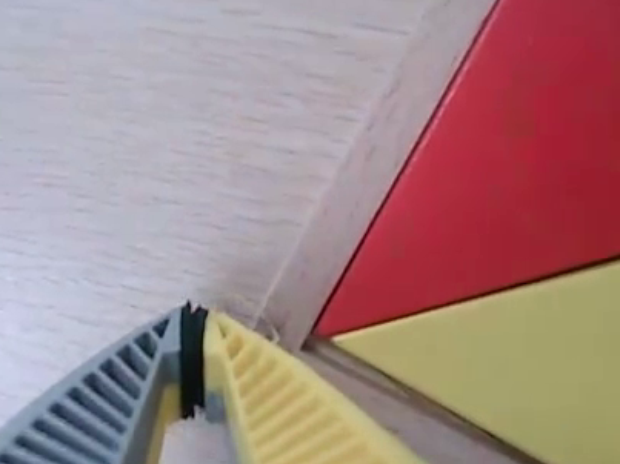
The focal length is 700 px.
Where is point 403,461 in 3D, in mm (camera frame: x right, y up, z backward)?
(12, -29, -92)

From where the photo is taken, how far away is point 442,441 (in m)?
0.133

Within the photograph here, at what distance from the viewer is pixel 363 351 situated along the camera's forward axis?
0.131m

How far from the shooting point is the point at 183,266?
0.428 feet

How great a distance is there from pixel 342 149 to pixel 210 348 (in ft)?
0.142

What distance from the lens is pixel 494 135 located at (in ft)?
0.421

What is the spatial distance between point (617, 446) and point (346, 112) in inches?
3.00

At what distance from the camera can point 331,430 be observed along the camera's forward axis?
0.096m

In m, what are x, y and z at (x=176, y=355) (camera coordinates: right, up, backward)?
(-0.022, -0.020, -0.112)

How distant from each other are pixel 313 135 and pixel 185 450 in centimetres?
6.5

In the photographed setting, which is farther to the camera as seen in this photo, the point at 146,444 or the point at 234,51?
the point at 234,51

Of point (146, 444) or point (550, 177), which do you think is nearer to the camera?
point (146, 444)

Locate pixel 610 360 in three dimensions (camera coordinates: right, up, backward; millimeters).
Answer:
(52, -22, -130)

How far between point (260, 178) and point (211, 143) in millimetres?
11

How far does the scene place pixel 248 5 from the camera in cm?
12.7

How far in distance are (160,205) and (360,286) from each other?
0.040 meters

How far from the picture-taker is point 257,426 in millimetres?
98

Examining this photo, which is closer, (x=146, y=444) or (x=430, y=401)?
(x=146, y=444)

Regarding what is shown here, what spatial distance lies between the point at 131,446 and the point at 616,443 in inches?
3.47

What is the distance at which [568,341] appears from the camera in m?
0.129

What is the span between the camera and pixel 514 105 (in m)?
0.128
